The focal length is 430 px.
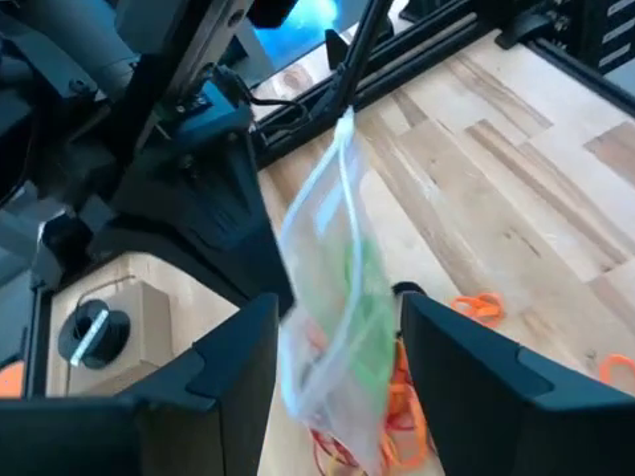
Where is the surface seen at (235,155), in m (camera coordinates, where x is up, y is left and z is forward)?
(0.031, 0.032, 0.164)

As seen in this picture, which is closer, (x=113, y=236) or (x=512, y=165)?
(x=113, y=236)

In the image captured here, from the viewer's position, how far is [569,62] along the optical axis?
0.477 meters

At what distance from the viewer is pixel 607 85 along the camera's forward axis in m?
0.442

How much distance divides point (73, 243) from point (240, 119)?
0.343 ft

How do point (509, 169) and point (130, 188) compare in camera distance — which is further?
point (509, 169)

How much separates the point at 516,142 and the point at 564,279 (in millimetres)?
160

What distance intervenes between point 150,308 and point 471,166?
1.267 feet

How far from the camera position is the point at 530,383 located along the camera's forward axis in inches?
2.46

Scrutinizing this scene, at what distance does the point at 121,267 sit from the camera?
1.942 feet

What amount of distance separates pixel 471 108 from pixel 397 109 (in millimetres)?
91

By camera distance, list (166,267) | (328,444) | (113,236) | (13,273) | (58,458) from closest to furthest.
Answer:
1. (58,458)
2. (113,236)
3. (328,444)
4. (166,267)
5. (13,273)

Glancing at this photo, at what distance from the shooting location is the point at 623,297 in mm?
339

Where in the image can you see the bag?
(334,297)

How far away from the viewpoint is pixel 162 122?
138mm

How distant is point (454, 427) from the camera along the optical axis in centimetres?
7.9

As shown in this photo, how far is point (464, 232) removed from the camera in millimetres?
421

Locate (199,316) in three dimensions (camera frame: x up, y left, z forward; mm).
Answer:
(-91, 138, 496)
